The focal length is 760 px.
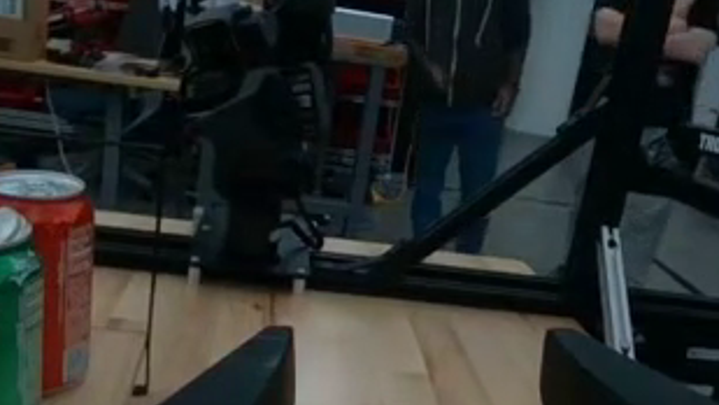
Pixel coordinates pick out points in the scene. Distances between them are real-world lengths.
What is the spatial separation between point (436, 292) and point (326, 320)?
0.484 ft

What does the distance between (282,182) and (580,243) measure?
1.069ft

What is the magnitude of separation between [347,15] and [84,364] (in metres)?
2.55

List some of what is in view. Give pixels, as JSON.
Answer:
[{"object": "person", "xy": [464, 31]}]

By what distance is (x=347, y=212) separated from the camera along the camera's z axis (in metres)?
3.53

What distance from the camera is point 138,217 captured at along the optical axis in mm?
899

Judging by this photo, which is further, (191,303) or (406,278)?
(406,278)

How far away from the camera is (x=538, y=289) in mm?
847

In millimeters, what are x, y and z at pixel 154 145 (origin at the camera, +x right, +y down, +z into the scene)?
(-166, -46, 614)

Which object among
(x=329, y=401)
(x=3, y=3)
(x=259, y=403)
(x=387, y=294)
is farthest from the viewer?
(x=3, y=3)

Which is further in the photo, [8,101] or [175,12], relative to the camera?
[8,101]

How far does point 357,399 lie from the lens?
0.58 m

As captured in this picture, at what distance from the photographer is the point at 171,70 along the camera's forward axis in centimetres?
273.6

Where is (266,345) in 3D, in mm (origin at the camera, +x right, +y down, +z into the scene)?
(-12, 19, 97)

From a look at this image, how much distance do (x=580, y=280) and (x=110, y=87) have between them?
7.266 feet

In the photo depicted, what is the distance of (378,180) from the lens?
152.59 inches

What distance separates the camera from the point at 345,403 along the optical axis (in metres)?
0.57

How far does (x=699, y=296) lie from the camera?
0.88m
